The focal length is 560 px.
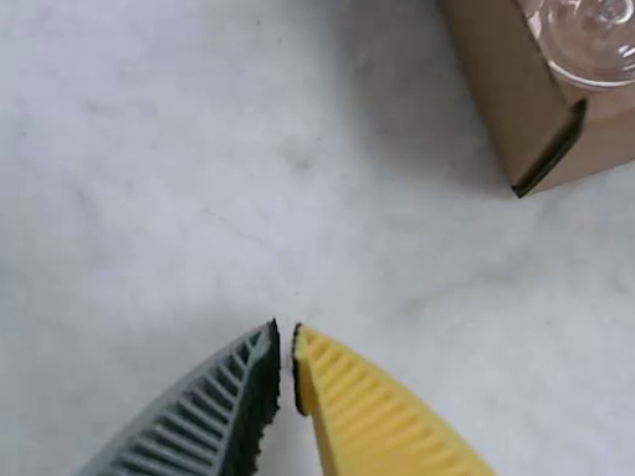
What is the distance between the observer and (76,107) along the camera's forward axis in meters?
0.19

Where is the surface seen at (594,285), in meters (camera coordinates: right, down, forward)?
(0.079, 0.013, 0.160)

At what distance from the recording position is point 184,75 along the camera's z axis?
0.18 meters

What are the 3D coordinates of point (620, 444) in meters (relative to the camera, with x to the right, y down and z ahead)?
(0.081, 0.055, 0.151)

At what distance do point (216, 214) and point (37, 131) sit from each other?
0.07 m

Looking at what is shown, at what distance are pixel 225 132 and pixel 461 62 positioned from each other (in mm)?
77

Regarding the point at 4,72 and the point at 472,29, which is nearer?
the point at 472,29

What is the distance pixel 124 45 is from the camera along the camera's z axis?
0.19 meters

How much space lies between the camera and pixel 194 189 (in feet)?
0.58

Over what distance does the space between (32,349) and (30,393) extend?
1.3 cm

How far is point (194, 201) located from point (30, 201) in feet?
0.18

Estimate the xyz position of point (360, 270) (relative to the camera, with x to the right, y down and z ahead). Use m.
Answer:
(0.013, 0.010, 0.167)

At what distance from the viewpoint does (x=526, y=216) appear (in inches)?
6.53

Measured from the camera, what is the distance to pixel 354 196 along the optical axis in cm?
17.1

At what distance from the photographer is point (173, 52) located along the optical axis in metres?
0.19

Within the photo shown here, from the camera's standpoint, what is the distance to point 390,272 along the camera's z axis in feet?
0.54

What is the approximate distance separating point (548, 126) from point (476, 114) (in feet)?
0.14

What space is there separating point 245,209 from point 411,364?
0.07 metres

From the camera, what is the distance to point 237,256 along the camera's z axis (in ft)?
0.56
